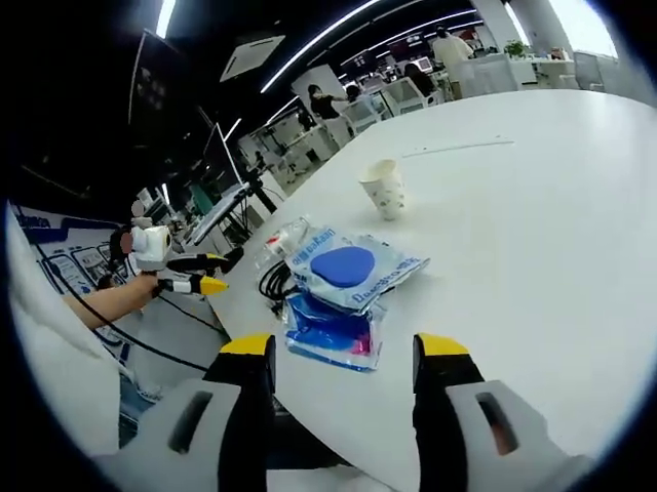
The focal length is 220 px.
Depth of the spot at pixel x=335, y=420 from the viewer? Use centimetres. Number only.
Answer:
15.4
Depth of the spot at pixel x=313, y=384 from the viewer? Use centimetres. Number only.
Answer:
19.8
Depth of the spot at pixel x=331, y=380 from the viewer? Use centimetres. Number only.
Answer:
19.4
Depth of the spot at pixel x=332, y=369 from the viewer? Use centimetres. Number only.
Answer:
20.4
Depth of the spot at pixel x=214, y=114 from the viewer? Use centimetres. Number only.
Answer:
358.7
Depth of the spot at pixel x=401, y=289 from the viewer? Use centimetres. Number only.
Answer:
24.0
